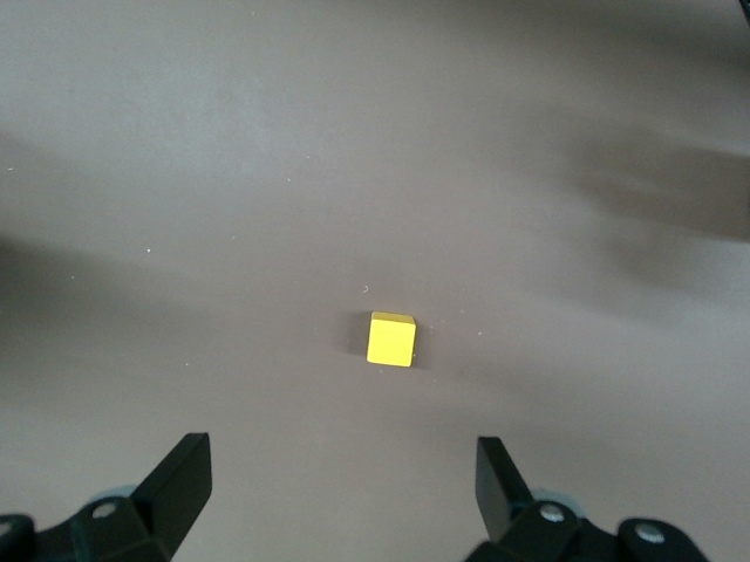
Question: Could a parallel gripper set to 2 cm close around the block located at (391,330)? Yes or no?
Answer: No

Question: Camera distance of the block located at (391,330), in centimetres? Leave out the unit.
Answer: 50.7

